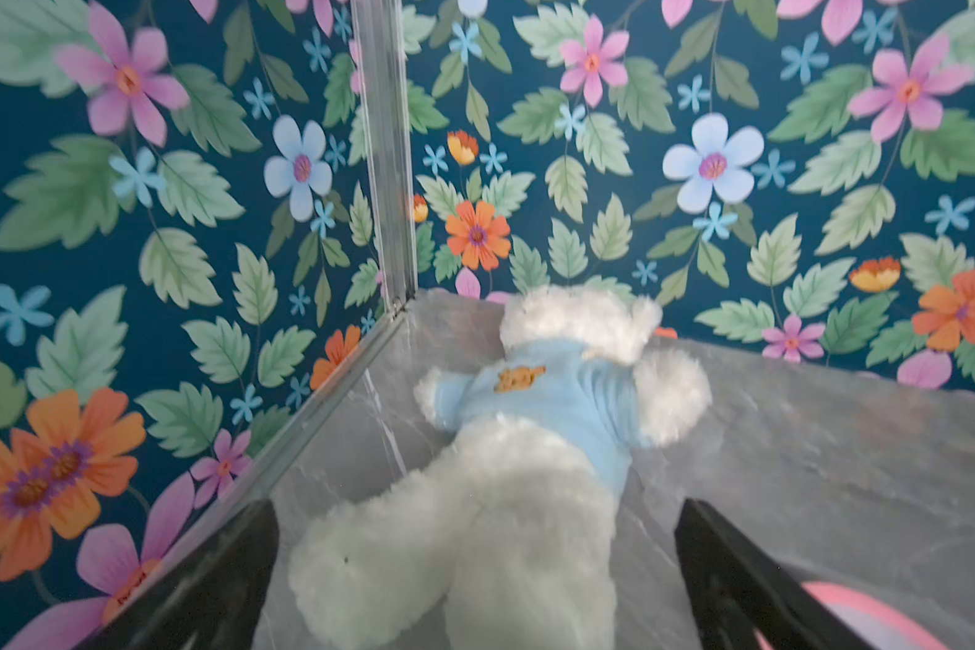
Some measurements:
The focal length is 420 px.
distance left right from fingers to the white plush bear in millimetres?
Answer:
right: 4
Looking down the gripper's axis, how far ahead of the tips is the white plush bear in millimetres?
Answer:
44
